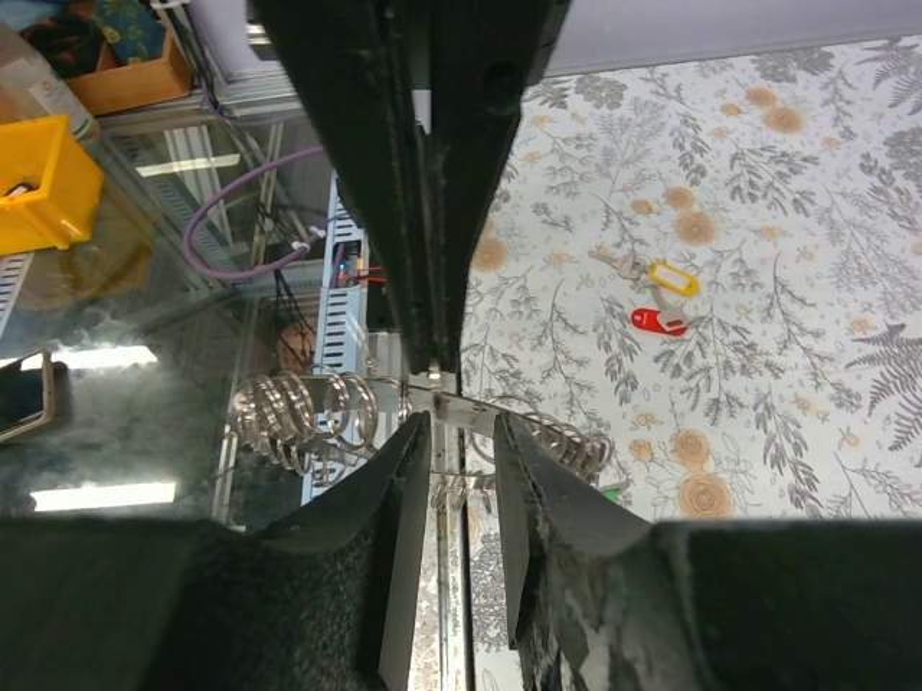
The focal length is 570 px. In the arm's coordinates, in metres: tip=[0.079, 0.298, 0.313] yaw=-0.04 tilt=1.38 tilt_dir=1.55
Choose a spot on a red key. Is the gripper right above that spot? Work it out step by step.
Red key: at (644, 317)
Going straight down, the gripper lands at: (513, 576)
Gap right in the picture ≈ 0.125 m
Gap up in the picture ≈ 0.214 m
Picture right, in the arm's axes = (cos(yaw), sin(yaw)) = (cos(-0.04), sin(-0.04)) = (0.999, -0.040)
Picture up, in the arm's axes = (-sin(yaw), cos(yaw)) = (0.040, 0.999)
Move = gap right × picture right + gap up × picture up = 0.125 × (0.999, -0.040) + 0.214 × (0.040, 0.999) = (0.133, 0.209) m
New position = tip + move = (0.079, 0.298) + (0.133, 0.209) = (0.212, 0.507) m
Length of the move = √(0.133² + 0.209²) = 0.248 m
Lined up (within 0.02 m)? 0.248 ≥ 0.02, so no
